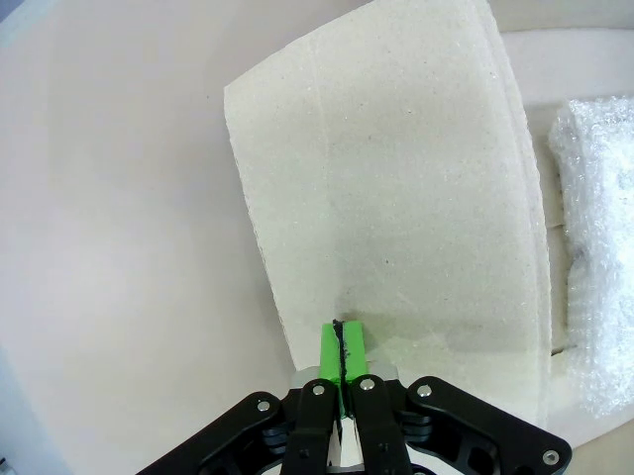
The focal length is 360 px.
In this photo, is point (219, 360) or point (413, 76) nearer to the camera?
point (413, 76)

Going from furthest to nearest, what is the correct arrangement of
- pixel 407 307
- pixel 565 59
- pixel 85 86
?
pixel 85 86, pixel 565 59, pixel 407 307

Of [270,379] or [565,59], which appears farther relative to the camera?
[270,379]

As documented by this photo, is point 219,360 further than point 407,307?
Yes

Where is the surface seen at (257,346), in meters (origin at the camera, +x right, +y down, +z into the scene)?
(-0.039, 0.072, 0.235)

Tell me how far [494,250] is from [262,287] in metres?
0.147

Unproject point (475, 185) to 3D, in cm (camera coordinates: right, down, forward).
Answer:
(5.6, -2.0, 11.6)

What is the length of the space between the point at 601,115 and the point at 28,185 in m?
0.439

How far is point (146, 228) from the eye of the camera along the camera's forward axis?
226 millimetres

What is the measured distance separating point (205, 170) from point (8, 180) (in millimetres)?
212

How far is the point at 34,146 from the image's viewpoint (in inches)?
8.86

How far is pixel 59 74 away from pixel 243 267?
0.707ft

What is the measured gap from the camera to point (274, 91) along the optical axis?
0.481 ft

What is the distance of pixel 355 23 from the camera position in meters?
0.120

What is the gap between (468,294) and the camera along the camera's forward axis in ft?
0.426

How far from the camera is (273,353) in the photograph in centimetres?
23.4

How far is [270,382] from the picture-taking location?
24.0 centimetres

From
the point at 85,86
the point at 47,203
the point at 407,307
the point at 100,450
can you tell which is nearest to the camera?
the point at 407,307

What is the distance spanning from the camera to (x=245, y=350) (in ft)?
0.776

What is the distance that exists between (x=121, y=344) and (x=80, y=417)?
13.8cm

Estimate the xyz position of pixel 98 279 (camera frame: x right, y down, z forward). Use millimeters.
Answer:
(-167, 29, 241)

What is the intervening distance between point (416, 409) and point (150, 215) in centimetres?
20.3

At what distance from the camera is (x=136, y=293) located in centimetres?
23.9
